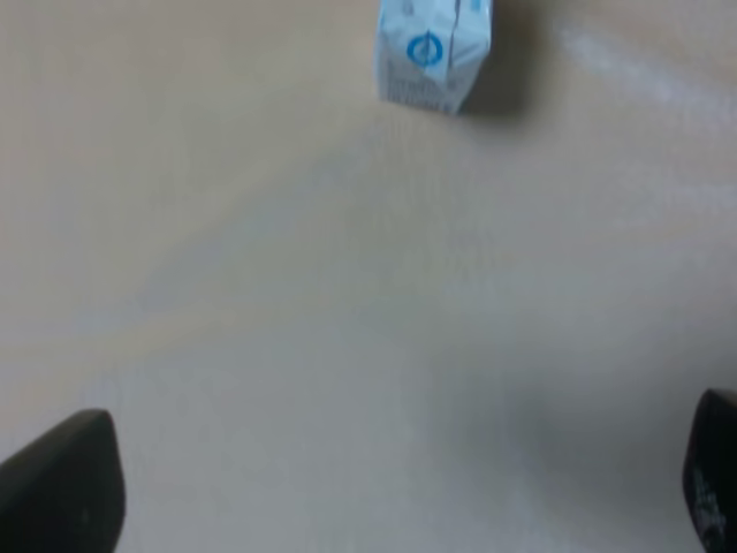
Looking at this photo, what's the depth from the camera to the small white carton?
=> 0.266m.
